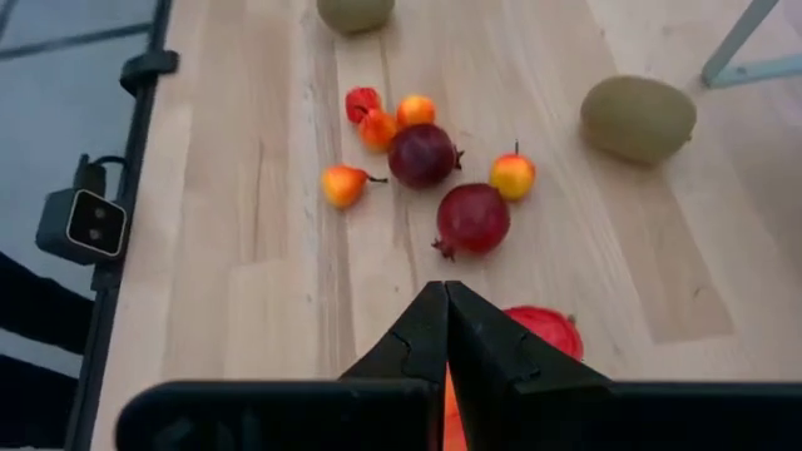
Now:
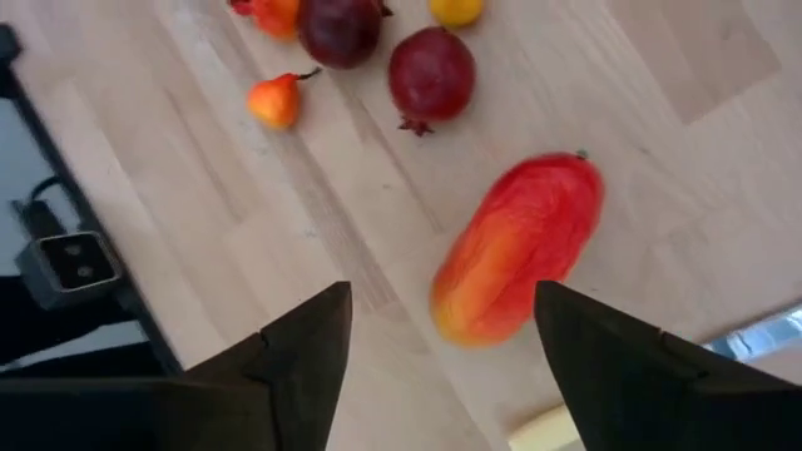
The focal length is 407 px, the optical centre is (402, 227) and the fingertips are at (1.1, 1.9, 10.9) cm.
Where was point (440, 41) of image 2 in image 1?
[491, 197]
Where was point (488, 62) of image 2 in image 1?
[516, 231]
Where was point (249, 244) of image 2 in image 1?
[250, 285]
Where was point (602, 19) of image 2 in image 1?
[610, 242]
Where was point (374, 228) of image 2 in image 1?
[367, 318]
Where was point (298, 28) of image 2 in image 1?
[389, 146]
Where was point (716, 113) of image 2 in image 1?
[681, 345]
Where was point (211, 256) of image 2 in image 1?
[209, 278]
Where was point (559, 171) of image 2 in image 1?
[553, 323]
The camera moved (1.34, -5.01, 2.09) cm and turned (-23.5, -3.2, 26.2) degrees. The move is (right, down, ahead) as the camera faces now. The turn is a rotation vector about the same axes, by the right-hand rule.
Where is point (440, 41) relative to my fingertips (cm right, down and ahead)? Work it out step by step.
Same point in image 1: (491, 197)
Lens distortion: small
With the camera's turn undone = (491, 197) rotated by (23.5, 3.2, -26.2) degrees = (461, -33)
Parallax in y = -33 − 41 = -74 px
Pixels from centre = -33 − 227 = -260 px
Depth = (focal length × move down − pixels from centre × move ahead) ÷ parallax = (407 × (-5.01) − (-260) × 2.09) ÷ (-74) = (-2039.07 − (-543.4)) ÷ (-74) = -1495.67 ÷ (-74) = 20.2 cm
Right of the camera = (x − centre x) × depth ÷ focal length = (440 − 402) × 20.2 ÷ 407 = 1.9 cm
Down from the camera = (y − centre y) × depth ÷ focal length = (41 − 227) × 20.2 ÷ 407 = -9.2 cm
Offset = (right, down, depth) − fingertips = (1.9, -9.2, 20.2) − (1.1, 1.9, 10.9) = (0.8, -11.1, 9.3) cm
Would the fingertips close on that exact spot? no
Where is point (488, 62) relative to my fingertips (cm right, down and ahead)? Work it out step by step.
Same point in image 1: (516, 231)
Lens distortion: small
With the camera's turn undone = (516, 231) rotated by (23.5, 3.2, -26.2) degrees = (502, -7)
Parallax in y = -7 − 62 = -69 px
Pixels from centre = -7 − 227 = -234 px
Depth = (focal length × move down − pixels from centre × move ahead) ÷ parallax = (407 × (-5.01) − (-234) × 2.09) ÷ (-69) = (-2039.07 − (-489.06)) ÷ (-69) = -1550.01 ÷ (-69) = 22.5 cm
Right of the camera = (x − centre x) × depth ÷ focal length = (488 − 402) × 22.5 ÷ 407 = 4.8 cm
Down from the camera = (y − centre y) × depth ÷ focal length = (62 − 227) × 22.5 ÷ 407 = -9.1 cm
Offset = (right, down, depth) − fingertips = (4.8, -9.1, 22.5) − (1.1, 1.9, 10.9) = (3.7, -11.0, 11.6) cm
Would the fingertips close on that exact spot? no
